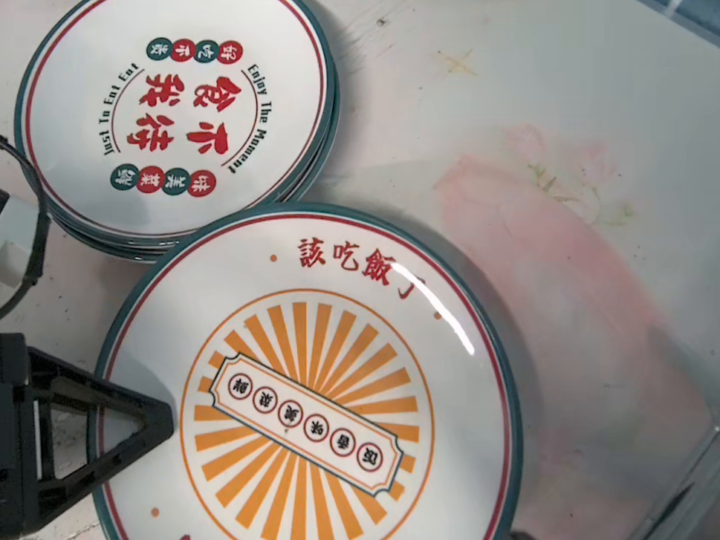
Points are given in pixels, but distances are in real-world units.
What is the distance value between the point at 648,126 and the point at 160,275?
29.9 centimetres

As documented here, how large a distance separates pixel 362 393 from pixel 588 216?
16.2cm

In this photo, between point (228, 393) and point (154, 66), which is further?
point (154, 66)

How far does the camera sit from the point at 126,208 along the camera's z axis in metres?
0.28

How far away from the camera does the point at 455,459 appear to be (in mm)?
248

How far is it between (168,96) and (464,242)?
21.0 centimetres

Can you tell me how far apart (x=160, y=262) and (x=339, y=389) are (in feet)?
0.38

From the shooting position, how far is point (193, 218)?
28.4 cm

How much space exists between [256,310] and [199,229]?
5.3 cm

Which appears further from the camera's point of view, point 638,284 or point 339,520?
point 638,284

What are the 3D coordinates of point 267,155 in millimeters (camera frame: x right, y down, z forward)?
(-57, -65, 303)

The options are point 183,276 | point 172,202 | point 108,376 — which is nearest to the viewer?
point 108,376

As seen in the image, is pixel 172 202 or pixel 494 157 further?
pixel 494 157

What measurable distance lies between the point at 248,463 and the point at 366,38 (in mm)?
274

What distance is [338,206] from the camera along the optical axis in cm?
27.8

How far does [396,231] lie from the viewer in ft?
0.90

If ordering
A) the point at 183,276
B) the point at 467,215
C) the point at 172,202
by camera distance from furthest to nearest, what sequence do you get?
the point at 467,215, the point at 172,202, the point at 183,276

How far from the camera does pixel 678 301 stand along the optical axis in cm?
29.8

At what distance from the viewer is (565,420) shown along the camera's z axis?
10.63 inches

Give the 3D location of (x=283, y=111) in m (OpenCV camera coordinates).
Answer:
(-0.050, -0.094, 0.316)

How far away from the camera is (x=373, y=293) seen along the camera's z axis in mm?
273

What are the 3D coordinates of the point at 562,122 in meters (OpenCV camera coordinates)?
(0.120, -0.085, 0.338)

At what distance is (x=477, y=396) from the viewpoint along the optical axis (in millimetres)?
255
